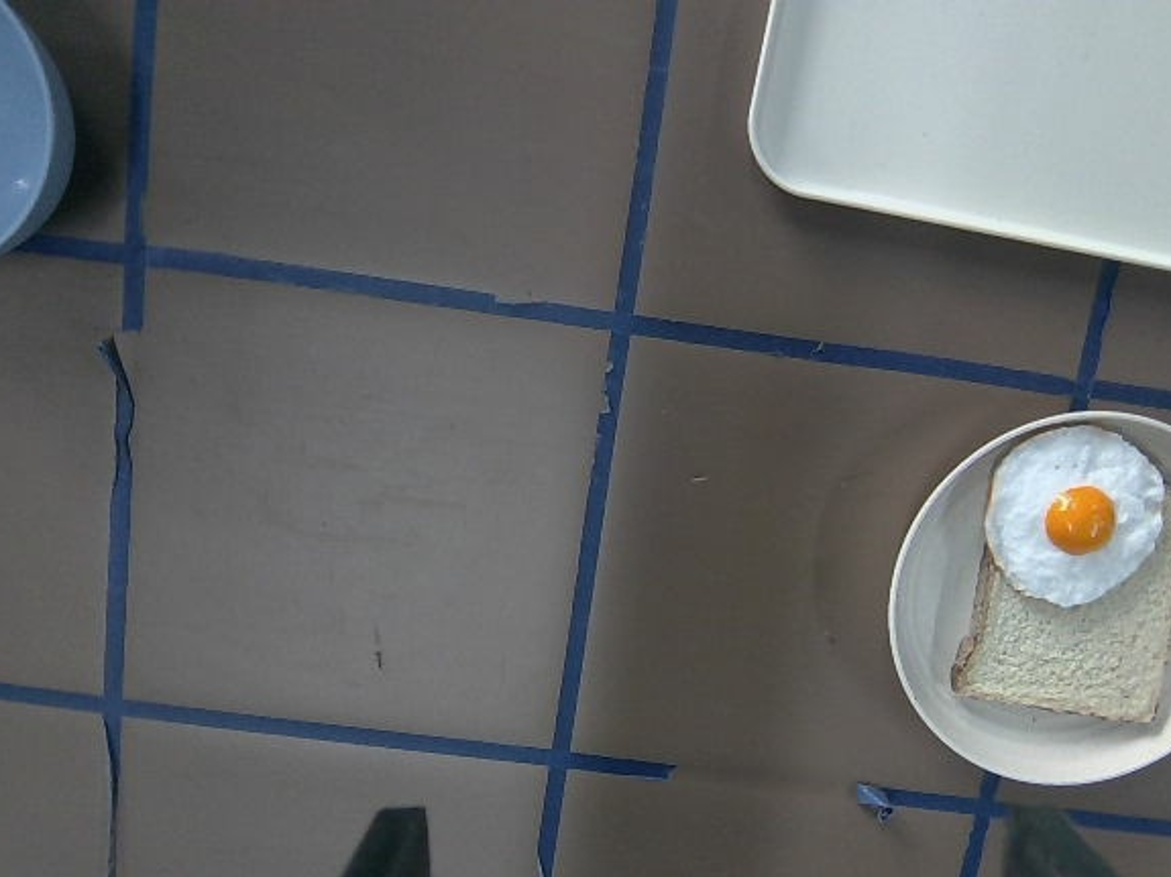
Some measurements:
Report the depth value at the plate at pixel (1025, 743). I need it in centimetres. 51.0 centimetres
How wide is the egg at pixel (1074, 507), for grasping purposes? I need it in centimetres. 9.0 centimetres
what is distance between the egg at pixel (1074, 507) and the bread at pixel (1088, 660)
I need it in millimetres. 89 millimetres
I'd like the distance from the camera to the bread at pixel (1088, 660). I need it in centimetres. 49.6 centimetres
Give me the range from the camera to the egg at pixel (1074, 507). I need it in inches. 18.3 inches
